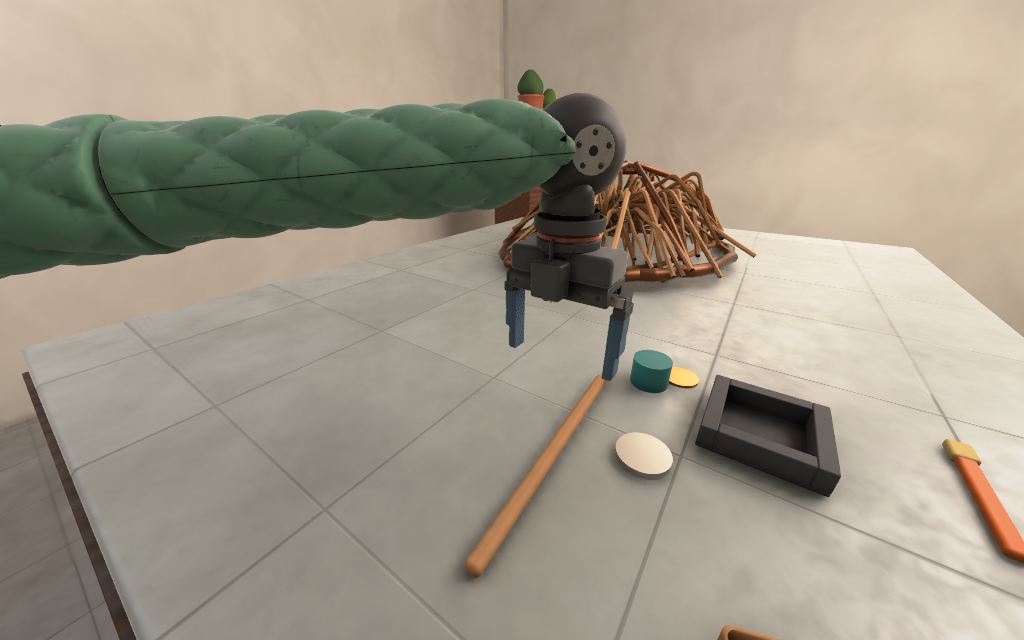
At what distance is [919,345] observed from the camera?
2.344 feet

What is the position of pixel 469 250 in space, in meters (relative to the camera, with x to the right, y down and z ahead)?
(-0.161, -0.264, 1.362)

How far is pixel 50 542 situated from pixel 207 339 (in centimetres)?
105.2

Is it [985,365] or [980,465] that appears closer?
[980,465]

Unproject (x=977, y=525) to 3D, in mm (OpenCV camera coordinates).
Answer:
(485, 214, 374)

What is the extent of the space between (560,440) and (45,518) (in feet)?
5.799

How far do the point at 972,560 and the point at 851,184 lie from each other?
2.934 metres

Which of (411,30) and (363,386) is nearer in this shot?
(363,386)

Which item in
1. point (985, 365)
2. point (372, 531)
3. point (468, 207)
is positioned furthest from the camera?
point (985, 365)

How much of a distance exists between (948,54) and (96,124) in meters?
3.455

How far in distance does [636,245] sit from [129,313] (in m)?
2.387

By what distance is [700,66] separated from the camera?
259.4 centimetres

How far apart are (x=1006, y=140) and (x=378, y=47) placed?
372.5 centimetres

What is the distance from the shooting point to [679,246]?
990 millimetres

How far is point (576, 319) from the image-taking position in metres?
0.819

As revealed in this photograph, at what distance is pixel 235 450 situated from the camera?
46.4cm

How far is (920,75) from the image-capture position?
2.053 m

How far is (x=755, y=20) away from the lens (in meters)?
2.352

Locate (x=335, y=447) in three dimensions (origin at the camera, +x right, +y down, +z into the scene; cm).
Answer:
(-23.1, 16.7, 46.9)

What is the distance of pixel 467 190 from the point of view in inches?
11.16

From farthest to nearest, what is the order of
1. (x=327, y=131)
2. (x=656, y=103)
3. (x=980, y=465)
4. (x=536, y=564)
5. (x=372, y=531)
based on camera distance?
(x=656, y=103)
(x=980, y=465)
(x=372, y=531)
(x=536, y=564)
(x=327, y=131)

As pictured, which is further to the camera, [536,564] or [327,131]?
[536,564]

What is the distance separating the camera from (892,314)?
0.847 meters
